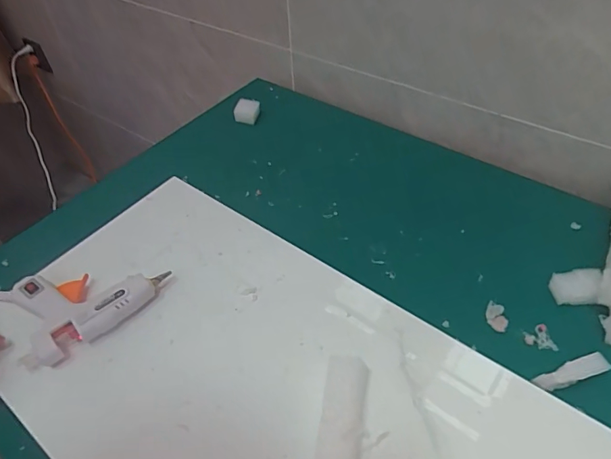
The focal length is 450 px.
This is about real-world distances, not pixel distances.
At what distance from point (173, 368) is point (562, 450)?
0.336 metres

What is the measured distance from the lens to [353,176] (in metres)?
0.598

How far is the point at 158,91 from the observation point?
3.578ft

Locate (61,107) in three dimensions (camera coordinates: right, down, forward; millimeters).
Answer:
(-784, -390, 1438)

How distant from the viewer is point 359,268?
19.73 inches

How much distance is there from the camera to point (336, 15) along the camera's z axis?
72.8cm

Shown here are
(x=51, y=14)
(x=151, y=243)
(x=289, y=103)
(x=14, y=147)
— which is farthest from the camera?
(x=14, y=147)

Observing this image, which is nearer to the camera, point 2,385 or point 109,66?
point 2,385

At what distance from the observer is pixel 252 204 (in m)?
0.576

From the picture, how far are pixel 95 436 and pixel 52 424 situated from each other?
0.043 meters

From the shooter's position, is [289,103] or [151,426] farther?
[289,103]

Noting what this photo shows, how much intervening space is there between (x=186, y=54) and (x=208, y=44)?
0.090 meters

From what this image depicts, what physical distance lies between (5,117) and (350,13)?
3.861 feet

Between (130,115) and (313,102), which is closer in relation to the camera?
(313,102)

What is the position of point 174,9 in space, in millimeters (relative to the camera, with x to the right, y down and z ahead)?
(-258, -431, 880)

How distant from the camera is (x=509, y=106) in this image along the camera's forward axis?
1.936ft

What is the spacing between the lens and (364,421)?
376 mm

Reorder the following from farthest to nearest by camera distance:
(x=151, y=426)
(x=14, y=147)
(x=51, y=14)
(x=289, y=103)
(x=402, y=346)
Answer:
1. (x=14, y=147)
2. (x=51, y=14)
3. (x=289, y=103)
4. (x=402, y=346)
5. (x=151, y=426)

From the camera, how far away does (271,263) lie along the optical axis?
19.76 inches

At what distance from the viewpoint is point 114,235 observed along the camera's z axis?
540mm

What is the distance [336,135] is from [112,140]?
0.979 m

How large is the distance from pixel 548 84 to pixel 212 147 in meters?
0.445

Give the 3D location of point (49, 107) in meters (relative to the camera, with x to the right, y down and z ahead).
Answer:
(-0.846, -0.402, 1.473)
